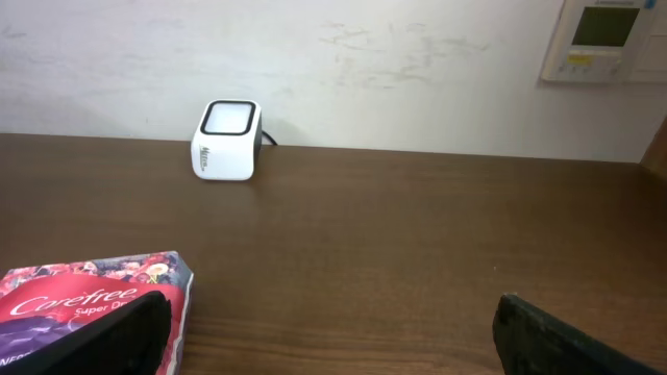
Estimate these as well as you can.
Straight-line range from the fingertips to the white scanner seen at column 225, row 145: 17 in.
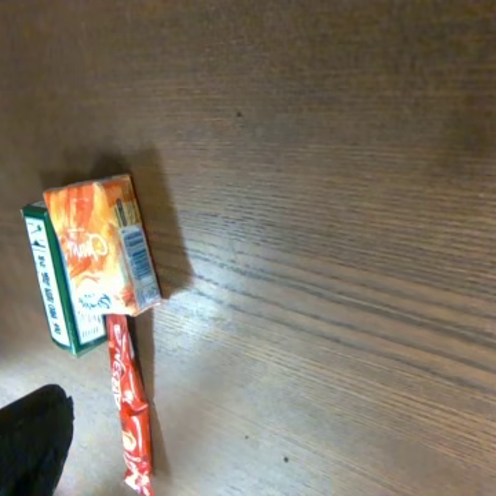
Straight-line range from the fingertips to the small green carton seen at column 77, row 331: 9 in.
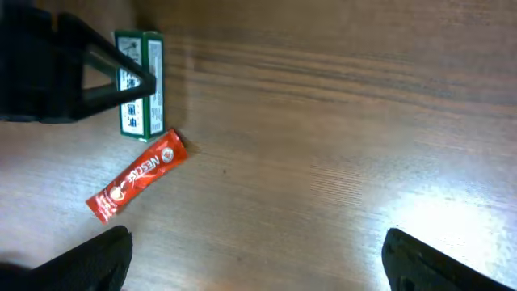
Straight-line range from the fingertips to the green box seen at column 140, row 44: 8 in.
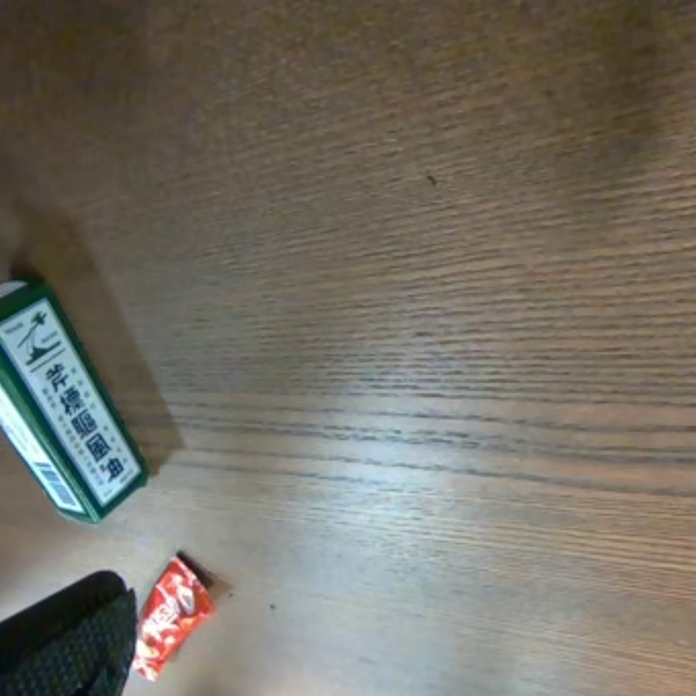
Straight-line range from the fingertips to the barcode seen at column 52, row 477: 9 in.
